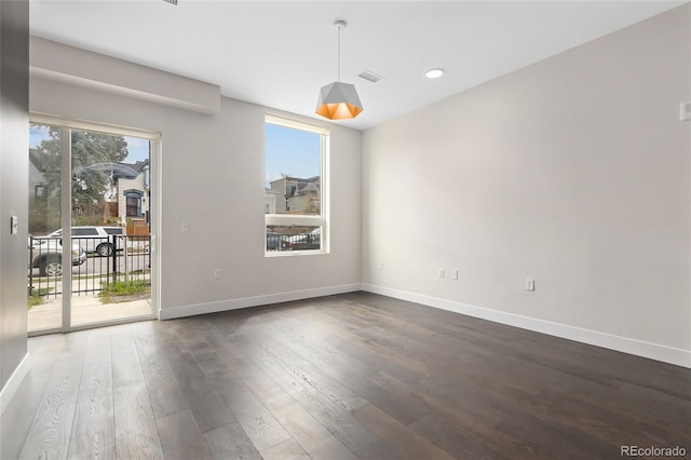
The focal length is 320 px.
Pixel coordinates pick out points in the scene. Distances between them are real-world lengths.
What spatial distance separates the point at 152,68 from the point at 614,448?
199 inches

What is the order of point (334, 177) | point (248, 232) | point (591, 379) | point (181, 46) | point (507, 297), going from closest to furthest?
1. point (591, 379)
2. point (181, 46)
3. point (507, 297)
4. point (248, 232)
5. point (334, 177)

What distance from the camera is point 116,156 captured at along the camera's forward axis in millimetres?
3820

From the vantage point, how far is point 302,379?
7.97 feet

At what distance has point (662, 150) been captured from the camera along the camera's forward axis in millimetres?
2766

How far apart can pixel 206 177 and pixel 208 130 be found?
0.64m

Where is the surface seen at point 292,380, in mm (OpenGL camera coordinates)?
(-401, -1131, -2406)

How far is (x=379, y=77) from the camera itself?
3828mm

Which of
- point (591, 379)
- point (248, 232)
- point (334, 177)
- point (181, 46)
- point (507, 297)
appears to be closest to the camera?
point (591, 379)

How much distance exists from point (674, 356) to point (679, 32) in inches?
106

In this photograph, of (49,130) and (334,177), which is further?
(334,177)

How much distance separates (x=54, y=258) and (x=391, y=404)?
12.4 feet

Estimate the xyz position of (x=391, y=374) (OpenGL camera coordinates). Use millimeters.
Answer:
(360, -1132, -2518)

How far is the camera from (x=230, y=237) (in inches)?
177

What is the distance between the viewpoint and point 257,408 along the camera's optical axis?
202 centimetres

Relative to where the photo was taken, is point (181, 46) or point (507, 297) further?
point (507, 297)

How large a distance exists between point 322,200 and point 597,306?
400 cm

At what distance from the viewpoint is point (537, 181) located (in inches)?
141

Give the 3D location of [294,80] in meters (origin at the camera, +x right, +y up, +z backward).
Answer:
(-0.63, 1.83, -3.93)

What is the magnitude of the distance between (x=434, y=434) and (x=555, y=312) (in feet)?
7.90

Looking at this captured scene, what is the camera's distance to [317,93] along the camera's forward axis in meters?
4.32

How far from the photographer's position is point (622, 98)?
2.97 meters
